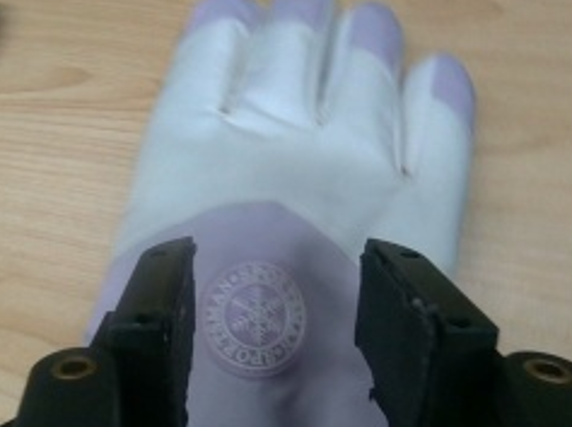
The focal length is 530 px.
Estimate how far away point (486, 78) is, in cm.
20.3
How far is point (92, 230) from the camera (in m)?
0.19
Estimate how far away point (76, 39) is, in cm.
22.9
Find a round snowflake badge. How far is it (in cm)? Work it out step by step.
Pixel: (259, 317)
Opposite edges: (206, 317), (305, 317)
Size in pixels = 305 - 206 = 99 px
Physical size: about 2.5 cm
Distance = focal length * physical size / size in pixels = 530 * 2.5 / 99 = 13.4 cm
